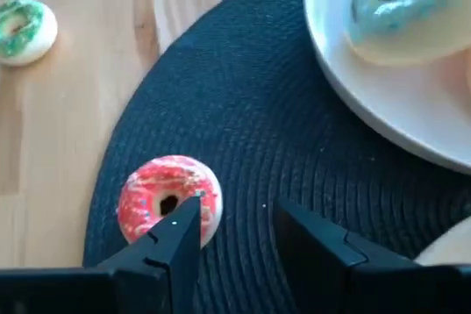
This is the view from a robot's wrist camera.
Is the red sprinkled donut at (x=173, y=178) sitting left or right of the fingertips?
left
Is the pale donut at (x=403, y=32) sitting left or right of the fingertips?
right
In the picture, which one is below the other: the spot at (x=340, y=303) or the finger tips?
the spot at (x=340, y=303)
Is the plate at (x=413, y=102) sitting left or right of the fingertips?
right
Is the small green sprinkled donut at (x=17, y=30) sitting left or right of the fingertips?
left
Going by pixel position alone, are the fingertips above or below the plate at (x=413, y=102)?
below
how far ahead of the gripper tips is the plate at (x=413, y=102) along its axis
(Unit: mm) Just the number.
50
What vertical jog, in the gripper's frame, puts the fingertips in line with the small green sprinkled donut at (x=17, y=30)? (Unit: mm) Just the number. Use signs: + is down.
-70
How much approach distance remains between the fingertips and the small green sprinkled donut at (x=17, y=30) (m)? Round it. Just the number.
0.11
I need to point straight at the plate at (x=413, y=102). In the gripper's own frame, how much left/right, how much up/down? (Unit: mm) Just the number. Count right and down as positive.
91, -32
